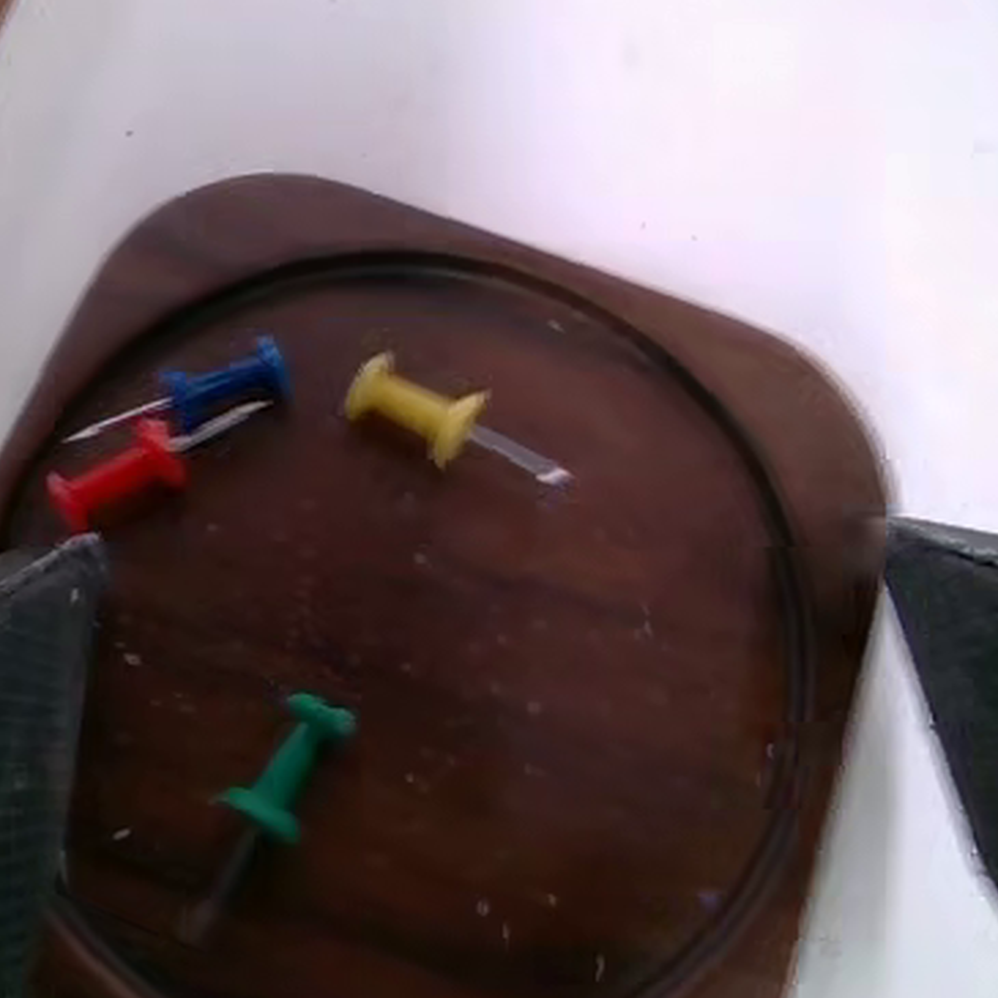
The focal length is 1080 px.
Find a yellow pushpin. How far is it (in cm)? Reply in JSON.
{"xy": [444, 419], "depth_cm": 11.9}
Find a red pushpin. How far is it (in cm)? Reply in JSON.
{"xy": [151, 463], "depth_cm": 11.6}
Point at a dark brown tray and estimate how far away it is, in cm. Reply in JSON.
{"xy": [520, 939], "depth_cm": 10.4}
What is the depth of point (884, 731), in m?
0.11
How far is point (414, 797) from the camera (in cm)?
10.8
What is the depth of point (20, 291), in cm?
13.2
